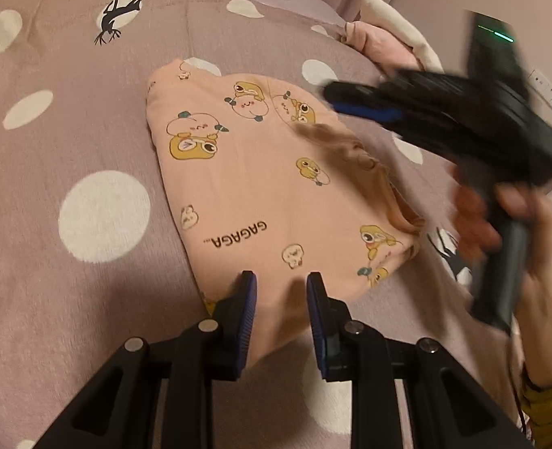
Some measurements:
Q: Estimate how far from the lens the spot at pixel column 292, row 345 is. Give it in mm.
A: 128 millimeters.
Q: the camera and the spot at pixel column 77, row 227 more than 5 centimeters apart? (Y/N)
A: Y.
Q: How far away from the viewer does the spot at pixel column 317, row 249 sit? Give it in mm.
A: 143 millimeters.
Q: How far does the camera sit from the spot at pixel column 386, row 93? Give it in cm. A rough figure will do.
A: 12 centimeters.
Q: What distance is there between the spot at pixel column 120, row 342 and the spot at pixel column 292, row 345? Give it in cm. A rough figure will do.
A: 9 centimeters.
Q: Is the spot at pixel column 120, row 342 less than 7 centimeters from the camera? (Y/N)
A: N.
